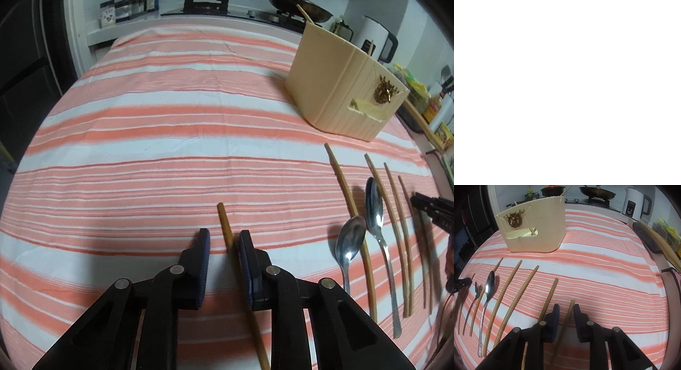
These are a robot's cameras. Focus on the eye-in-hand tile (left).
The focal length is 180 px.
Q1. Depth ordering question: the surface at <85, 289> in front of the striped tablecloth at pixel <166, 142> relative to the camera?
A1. yes

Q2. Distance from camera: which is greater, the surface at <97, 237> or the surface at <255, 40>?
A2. That's the surface at <255, 40>.

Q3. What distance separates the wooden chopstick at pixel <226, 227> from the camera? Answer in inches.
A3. It's about 5.1 inches away.

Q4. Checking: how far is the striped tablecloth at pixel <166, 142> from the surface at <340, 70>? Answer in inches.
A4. About 7.9 inches, straight-line.

